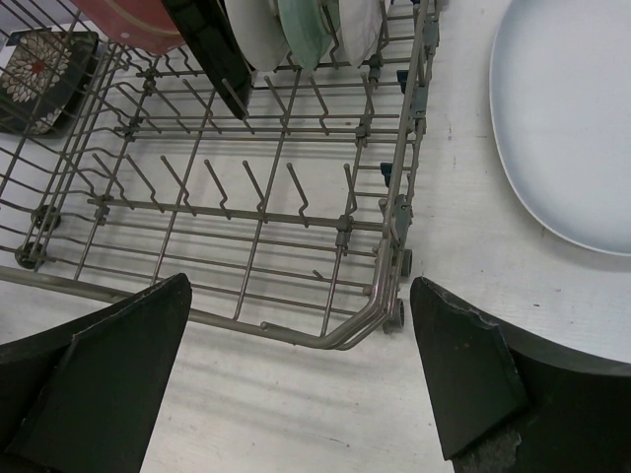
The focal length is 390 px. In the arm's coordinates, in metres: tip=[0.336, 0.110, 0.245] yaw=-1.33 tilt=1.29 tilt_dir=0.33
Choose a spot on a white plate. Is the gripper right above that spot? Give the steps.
White plate: at (559, 58)
Going straight down, the gripper lands at: (344, 320)
Error right in the image ~ 0.199 m
Error up in the image ~ 0.282 m
Image right, in the arm's axes = (cos(yaw), sin(yaw)) = (cos(-1.33), sin(-1.33)) = (0.238, -0.971)
Image up, in the arm's axes = (-sin(yaw), cos(yaw)) = (0.971, 0.238)
Move = error right * image right + error up * image up = 0.199 * (0.238, -0.971) + 0.282 * (0.971, 0.238) = (0.321, -0.126) m
Goal = tip + move = (0.336, 0.110) + (0.321, -0.126) = (0.657, -0.016) m
Distance to move = sqrt(0.321**2 + (-0.126)**2) = 0.345 m
Lined up (within 0.02 m)? 0.345 >= 0.02, so no
